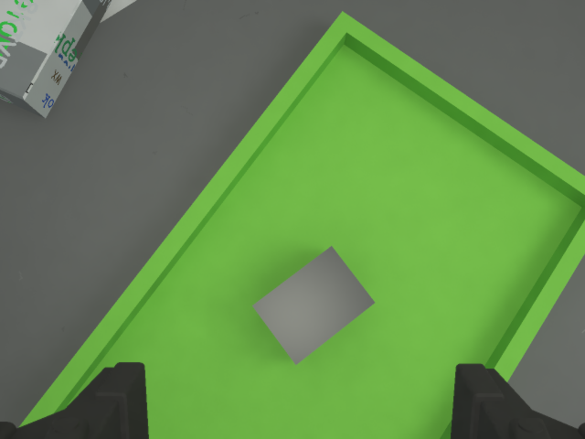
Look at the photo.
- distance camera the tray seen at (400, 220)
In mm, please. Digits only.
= 236
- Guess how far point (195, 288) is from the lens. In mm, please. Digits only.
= 229
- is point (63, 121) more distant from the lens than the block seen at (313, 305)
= Yes
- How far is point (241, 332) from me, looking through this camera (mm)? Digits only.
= 226
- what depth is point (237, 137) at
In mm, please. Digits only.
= 244
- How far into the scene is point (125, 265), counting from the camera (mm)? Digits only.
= 233
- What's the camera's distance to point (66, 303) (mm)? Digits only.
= 230
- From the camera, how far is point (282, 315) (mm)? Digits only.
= 211
